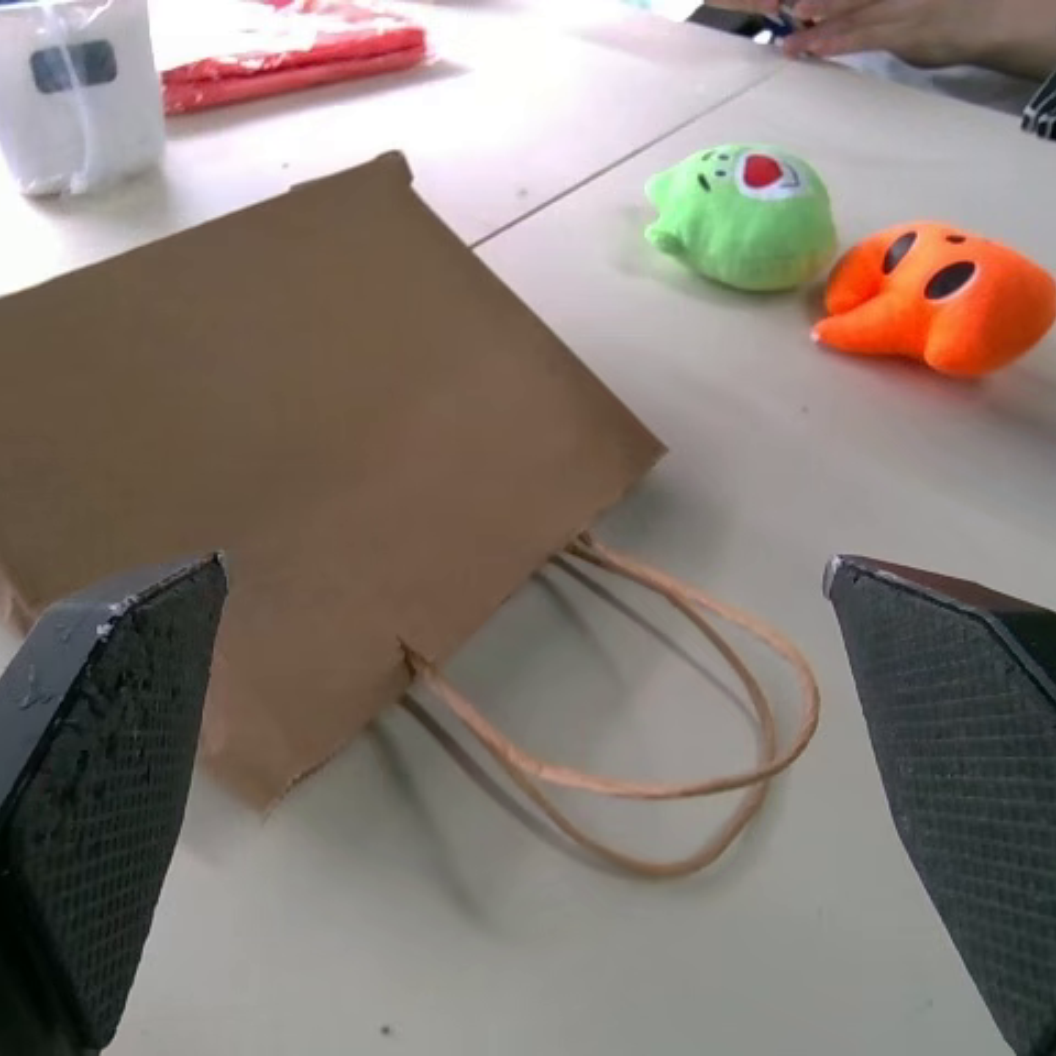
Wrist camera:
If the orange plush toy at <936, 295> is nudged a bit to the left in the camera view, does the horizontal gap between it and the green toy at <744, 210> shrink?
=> yes
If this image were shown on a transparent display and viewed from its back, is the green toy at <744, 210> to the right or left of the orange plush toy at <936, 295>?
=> right
